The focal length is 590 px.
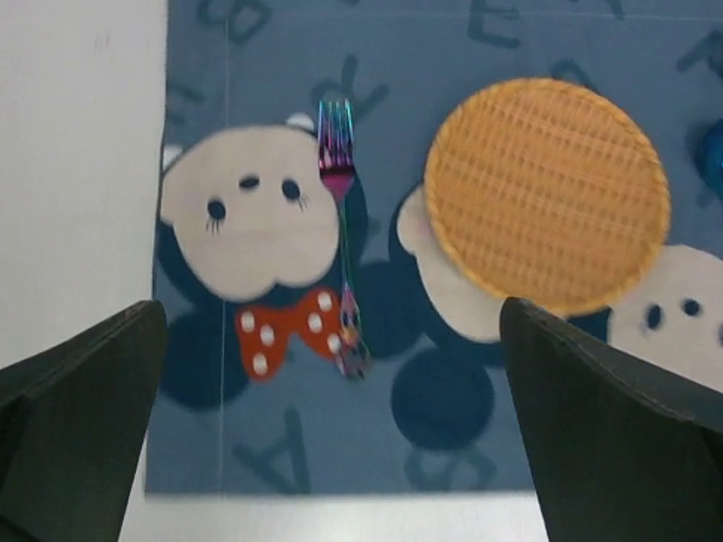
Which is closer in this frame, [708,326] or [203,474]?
[203,474]

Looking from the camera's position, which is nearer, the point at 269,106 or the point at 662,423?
the point at 662,423

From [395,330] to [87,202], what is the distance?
242 millimetres

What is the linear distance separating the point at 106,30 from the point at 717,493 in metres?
0.490

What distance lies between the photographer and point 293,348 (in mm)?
409

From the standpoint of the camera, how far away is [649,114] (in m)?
0.467

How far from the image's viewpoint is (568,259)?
0.430m

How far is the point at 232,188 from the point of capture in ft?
1.386

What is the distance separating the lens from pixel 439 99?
452 millimetres

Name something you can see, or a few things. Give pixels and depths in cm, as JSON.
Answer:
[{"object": "fork", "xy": [338, 179], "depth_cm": 43.2}]

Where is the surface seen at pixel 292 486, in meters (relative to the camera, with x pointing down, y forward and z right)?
(0.143, 0.393, -0.047)

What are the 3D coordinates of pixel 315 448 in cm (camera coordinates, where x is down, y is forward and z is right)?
(12.0, 39.9, -3.1)

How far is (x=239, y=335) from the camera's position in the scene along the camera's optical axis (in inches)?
15.99

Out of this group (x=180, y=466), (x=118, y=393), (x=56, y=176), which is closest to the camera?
(x=118, y=393)

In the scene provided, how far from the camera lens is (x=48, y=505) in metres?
0.090

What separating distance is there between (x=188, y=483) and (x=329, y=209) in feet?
0.690

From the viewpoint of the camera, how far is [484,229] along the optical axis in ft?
1.404

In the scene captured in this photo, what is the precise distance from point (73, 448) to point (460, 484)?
1.137 ft
